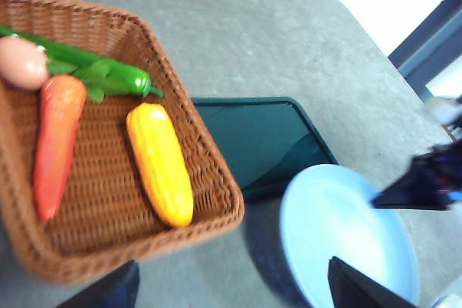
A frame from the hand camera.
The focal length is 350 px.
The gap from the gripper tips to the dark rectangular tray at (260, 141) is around 40.0 centimetres.
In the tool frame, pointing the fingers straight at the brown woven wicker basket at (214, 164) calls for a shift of 2.2 centimetres to the left and 3.6 centimetres down.
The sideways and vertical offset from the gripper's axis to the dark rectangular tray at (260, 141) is 3.6 centimetres to the right and 4.9 centimetres down.
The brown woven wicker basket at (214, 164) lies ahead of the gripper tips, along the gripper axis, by 24.2 centimetres.
